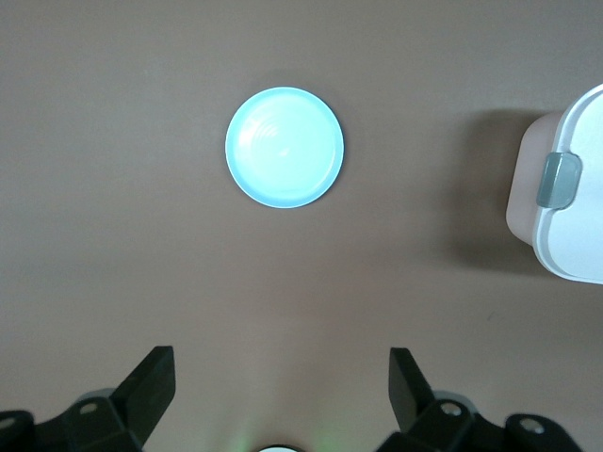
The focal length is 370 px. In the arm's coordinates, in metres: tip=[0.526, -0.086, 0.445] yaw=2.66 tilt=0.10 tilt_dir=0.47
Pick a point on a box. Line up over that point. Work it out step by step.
Box: at (570, 188)
Where the gripper would land: (314, 221)
Gap right in the image ≈ 0.305 m
Gap up in the image ≈ 0.060 m
Image right, in the arm's axes = (cos(yaw), sin(yaw)) = (cos(2.66), sin(2.66)) = (-0.886, 0.463)
Image up, in the arm's axes = (-sin(yaw), cos(yaw)) = (-0.463, -0.886)
Move = gap right × image right + gap up × image up = 0.305 × (-0.886, 0.463) + 0.060 × (-0.463, -0.886) = (-0.298, 0.088) m
New position = tip + move = (0.526, -0.086) + (-0.298, 0.088) = (0.228, 0.002) m
Distance to move = √((-0.298)² + 0.088²) = 0.311 m
Lined up already (within 0.02 m)? 0.311 ≥ 0.02, so no
